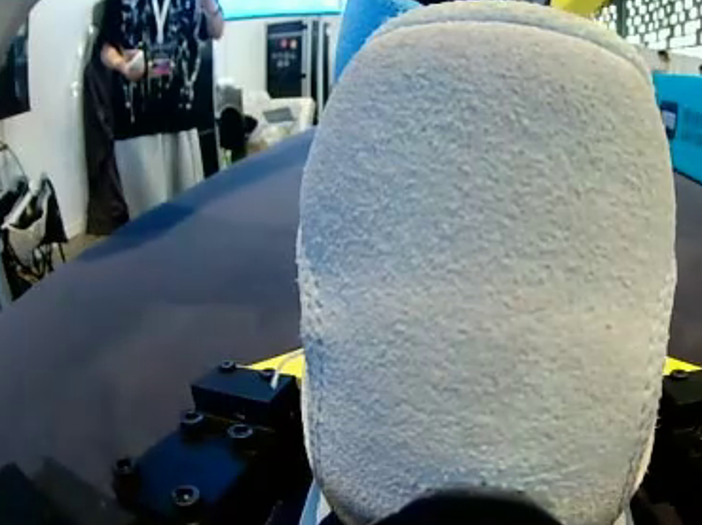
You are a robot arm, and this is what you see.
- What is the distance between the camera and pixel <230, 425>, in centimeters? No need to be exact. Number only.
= 8
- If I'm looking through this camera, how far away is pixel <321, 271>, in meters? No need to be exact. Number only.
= 0.07
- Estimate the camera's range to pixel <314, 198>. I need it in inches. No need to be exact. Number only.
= 3
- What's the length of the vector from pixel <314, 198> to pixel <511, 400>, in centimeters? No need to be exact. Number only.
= 5
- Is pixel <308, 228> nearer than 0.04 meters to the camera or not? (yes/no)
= No.
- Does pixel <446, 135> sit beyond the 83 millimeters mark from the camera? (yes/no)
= No.
